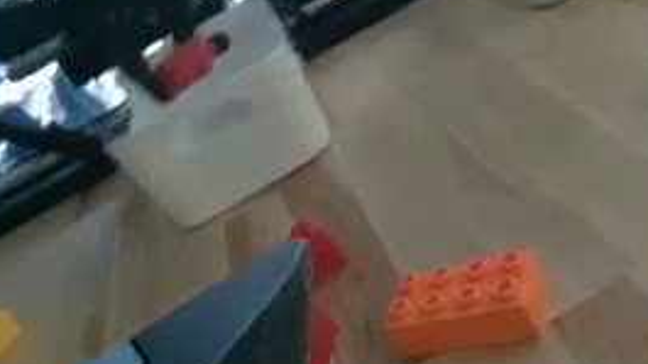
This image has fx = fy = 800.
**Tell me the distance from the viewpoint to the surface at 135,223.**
24.6 in

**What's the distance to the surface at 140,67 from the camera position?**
20.9 in

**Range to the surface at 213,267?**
19.7 in

